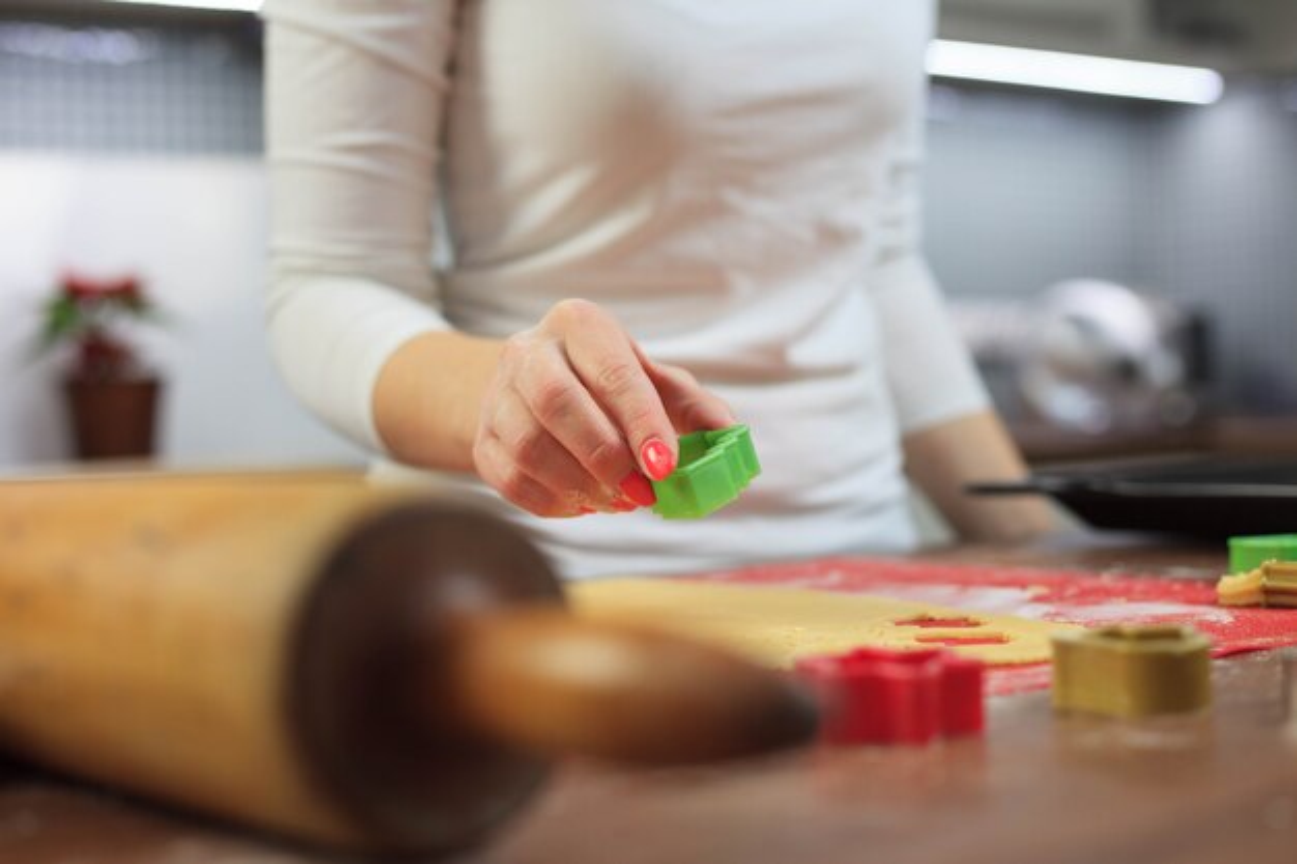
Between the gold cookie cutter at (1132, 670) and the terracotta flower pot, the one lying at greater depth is the terracotta flower pot.
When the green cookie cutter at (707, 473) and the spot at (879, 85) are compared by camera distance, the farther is the spot at (879, 85).
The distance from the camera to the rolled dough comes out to one hundred thirteen centimetres.
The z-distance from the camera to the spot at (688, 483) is one hundred twelve centimetres.
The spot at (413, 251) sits one hundred fifty-three centimetres from the camera.
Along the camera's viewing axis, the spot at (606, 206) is one hundred fifty-seven centimetres out.
